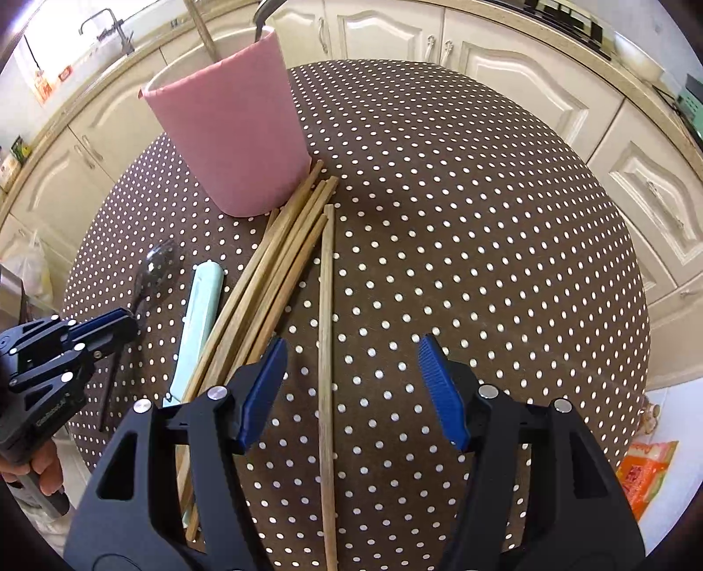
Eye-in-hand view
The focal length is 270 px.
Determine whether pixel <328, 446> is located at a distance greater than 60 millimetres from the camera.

Yes

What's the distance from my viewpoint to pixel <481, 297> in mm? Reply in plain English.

The estimated depth of pixel <481, 297> from the camera is 132 millimetres.

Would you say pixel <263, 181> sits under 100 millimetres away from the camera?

No

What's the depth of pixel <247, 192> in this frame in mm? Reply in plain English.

Pixel <247, 192> lies at roughly 150 millimetres from the camera.

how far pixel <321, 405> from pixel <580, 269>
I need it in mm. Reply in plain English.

Measured in 3D, the distance from pixel <321, 405> to pixel <580, 269> is 176 millimetres.

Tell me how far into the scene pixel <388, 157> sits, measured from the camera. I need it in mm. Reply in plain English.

From the viewpoint of this photo, pixel <388, 157> is 177 millimetres away.

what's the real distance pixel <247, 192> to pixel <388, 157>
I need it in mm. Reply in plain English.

The distance from pixel <247, 192> to pixel <388, 157> is 98 millimetres.

